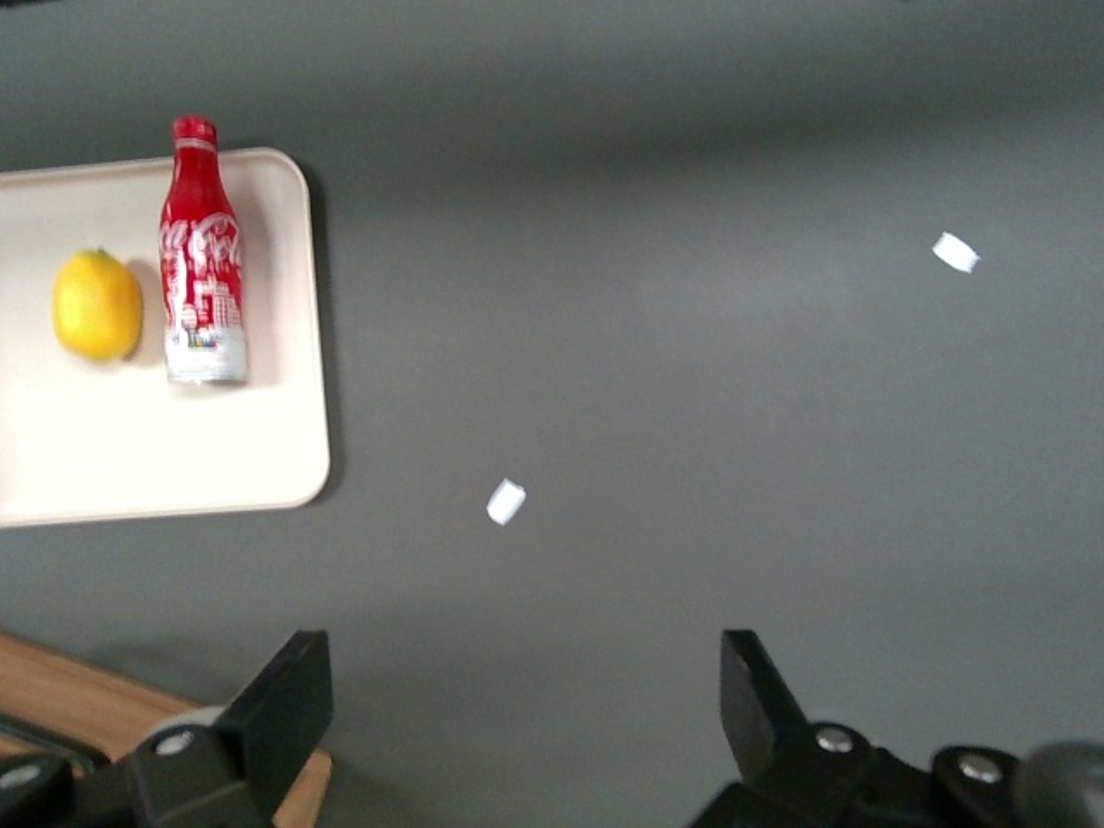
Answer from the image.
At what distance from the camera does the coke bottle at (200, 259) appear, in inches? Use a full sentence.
The coke bottle at (200, 259) has a depth from the camera of 18.3 inches.

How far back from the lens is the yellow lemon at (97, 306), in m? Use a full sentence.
From where the picture was taken, the yellow lemon at (97, 306) is about 0.472 metres away.

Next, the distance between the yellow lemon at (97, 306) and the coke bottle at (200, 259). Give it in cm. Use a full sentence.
From the yellow lemon at (97, 306) to the coke bottle at (200, 259) it is 8.5 centimetres.

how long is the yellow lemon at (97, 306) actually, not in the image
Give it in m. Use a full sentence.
Measured end to end, the yellow lemon at (97, 306) is approximately 0.080 metres.

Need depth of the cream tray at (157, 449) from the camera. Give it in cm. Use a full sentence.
The cream tray at (157, 449) is at a depth of 50.8 centimetres.

